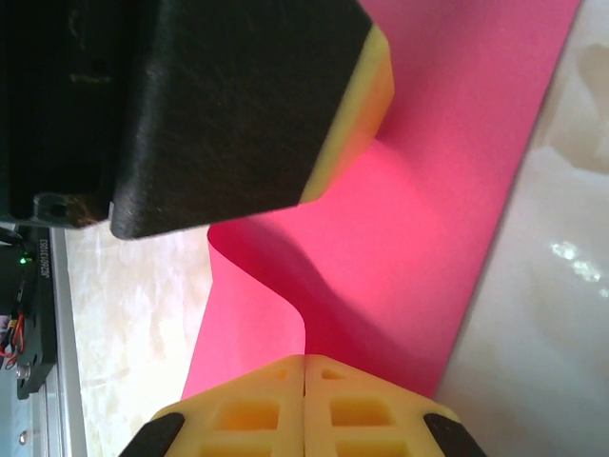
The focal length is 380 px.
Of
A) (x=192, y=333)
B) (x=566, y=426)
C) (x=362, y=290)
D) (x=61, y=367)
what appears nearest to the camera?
(x=566, y=426)

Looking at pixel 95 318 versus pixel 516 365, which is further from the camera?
pixel 95 318

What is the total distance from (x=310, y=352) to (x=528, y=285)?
0.060 metres

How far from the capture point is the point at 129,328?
196 millimetres

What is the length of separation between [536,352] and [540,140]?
0.044m

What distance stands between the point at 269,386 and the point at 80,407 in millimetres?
221

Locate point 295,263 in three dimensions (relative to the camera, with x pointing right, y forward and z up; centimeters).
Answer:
(-0.3, 11.9, -1.0)

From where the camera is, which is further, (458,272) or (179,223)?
(458,272)

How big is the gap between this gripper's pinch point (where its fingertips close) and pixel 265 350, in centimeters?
3.1

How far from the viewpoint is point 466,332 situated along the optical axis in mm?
84

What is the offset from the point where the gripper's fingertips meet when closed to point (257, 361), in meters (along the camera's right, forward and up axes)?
(-0.016, 0.030, -0.007)

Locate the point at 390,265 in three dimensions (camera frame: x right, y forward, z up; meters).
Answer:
(0.022, 0.097, -0.008)

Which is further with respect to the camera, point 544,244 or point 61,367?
point 61,367

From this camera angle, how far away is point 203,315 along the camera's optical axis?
0.498 ft

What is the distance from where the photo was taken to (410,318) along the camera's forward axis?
9.2 centimetres

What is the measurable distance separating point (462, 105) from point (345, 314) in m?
0.062

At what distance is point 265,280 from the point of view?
12.7 centimetres

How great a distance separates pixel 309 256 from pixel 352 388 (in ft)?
0.163

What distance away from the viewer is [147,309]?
0.185 meters

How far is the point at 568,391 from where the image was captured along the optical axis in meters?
0.070

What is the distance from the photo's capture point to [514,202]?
0.081 m

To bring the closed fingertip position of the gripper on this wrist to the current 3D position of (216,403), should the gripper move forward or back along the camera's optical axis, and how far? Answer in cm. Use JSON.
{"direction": "back", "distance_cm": 2.6}

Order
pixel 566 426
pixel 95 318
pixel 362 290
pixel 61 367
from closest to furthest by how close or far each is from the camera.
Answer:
pixel 566 426, pixel 362 290, pixel 95 318, pixel 61 367

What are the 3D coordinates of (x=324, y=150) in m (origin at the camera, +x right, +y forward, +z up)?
(0.004, 0.069, 0.015)

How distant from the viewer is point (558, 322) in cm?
7.2

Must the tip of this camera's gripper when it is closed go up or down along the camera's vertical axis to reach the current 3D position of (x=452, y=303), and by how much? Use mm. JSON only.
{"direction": "up", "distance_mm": 19}

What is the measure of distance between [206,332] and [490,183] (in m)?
0.112
